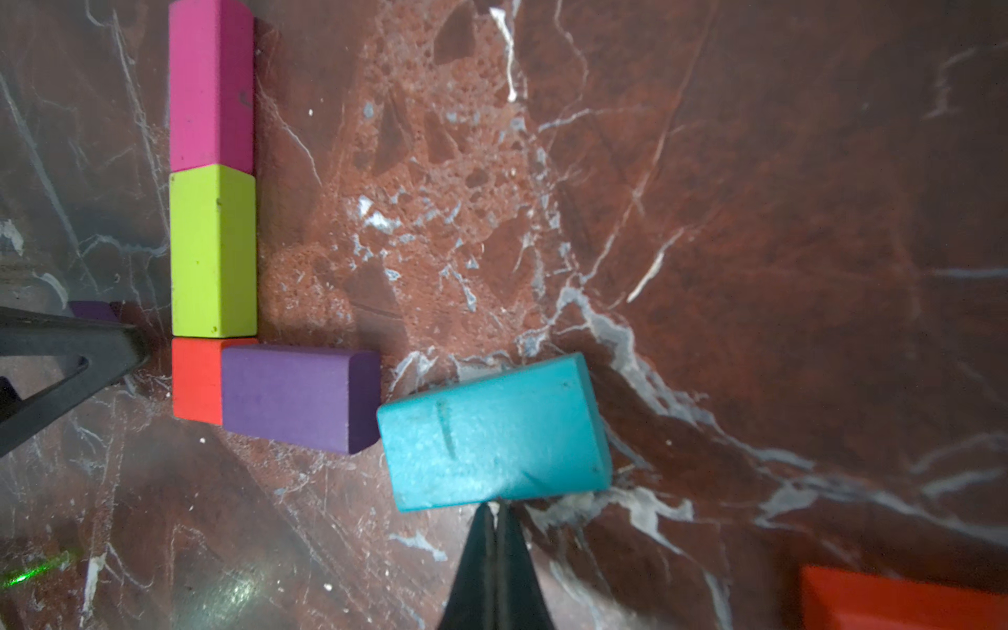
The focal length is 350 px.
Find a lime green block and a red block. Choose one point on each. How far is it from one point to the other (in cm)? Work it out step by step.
Lime green block: at (211, 191), depth ≈ 13.0 cm
Red block: at (194, 353), depth ≈ 13.5 cm
Offset in the image plane ≈ 5.7 cm
Depth offset = 13.5 - 13.0 = 0.5 cm
Straight-line distance = √(offset in the image plane² + depth offset²) = √(5.7² + 0.5²) = 5.7 cm
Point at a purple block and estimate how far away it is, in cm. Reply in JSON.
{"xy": [302, 397], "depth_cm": 11.5}
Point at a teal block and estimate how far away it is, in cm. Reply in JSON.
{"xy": [505, 436], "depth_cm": 8.9}
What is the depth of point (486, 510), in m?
0.089
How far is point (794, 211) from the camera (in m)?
0.079
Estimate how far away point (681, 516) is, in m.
0.088
